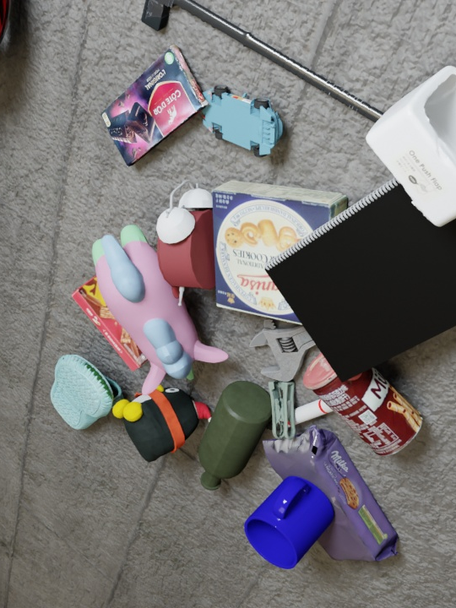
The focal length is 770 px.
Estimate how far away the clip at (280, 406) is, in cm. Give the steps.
Edges: (281, 381), (282, 439)
Physical size parallel to the image plane ≈ 7.5 cm
Size in the image = sqrt((282 - 281)^2 + (439 - 381)^2) = 58 px
Depth = focal length * physical size / size in the image = 770 * 7.5 / 58 = 99.6 cm
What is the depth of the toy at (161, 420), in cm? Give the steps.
Edges: (138, 452), (207, 405)
Physical size parallel to the image plane ≈ 12.0 cm
Size in the image = sqrt((207 - 138)^2 + (452 - 405)^2) = 83 px
Depth = focal length * physical size / size in the image = 770 * 12.0 / 83 = 111.3 cm
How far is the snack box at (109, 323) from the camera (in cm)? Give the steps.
Edges: (81, 285), (141, 365)
Physical size parallel to the image plane ≈ 13.7 cm
Size in the image = sqrt((141 - 81)^2 + (365 - 285)^2) = 100 px
Depth = focal length * physical size / size in the image = 770 * 13.7 / 100 = 105.5 cm
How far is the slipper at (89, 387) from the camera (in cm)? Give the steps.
Edges: (54, 366), (110, 411)
Physical size parallel to the image plane ≈ 11.3 cm
Size in the image = sqrt((110 - 54)^2 + (411 - 366)^2) = 72 px
Depth = focal length * physical size / size in the image = 770 * 11.3 / 72 = 120.8 cm
